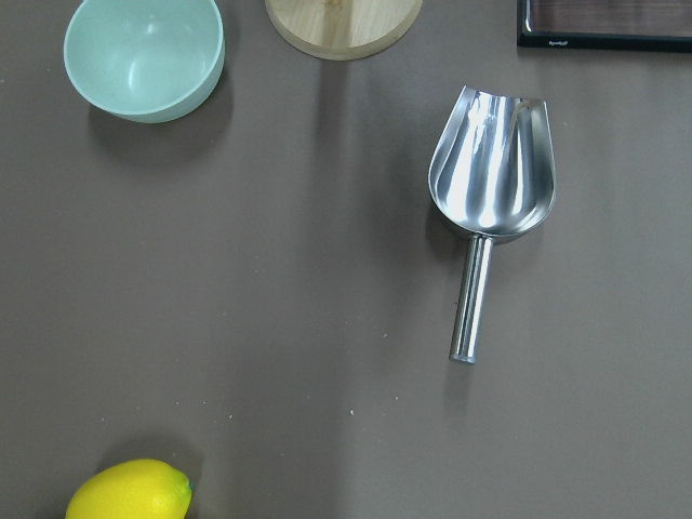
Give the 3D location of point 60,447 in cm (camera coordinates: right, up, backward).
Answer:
(-23.3, -15.3, -40.4)

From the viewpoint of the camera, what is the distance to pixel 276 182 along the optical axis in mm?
437

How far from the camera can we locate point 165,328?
1.370 ft

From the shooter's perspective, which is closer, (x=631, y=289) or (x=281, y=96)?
(x=631, y=289)

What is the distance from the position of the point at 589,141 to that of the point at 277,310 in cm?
30.2

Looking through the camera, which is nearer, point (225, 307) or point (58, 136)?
point (225, 307)

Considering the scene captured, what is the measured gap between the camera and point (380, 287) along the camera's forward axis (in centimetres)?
41.3

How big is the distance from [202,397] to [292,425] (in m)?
0.08

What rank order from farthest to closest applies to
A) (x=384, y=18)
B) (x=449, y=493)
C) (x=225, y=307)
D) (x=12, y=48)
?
(x=12, y=48) > (x=384, y=18) > (x=225, y=307) > (x=449, y=493)

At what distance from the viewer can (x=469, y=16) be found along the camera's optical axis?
0.46 m

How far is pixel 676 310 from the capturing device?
0.39m

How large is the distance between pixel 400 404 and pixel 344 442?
0.05 m

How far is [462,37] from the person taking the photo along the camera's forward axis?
17.86 inches

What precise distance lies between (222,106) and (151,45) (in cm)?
8.9

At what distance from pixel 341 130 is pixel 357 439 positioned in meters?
0.26

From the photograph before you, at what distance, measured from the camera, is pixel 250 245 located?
427 millimetres

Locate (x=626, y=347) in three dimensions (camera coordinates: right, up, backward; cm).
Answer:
(21.9, -7.0, -39.1)

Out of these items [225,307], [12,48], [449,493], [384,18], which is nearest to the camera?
[449,493]

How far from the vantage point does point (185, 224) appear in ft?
1.43

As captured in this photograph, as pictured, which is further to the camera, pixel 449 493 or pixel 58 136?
pixel 58 136

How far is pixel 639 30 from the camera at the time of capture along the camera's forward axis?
0.43m

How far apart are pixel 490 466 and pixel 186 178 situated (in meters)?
0.35

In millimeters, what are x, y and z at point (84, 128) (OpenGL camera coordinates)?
(-242, 120, -460)
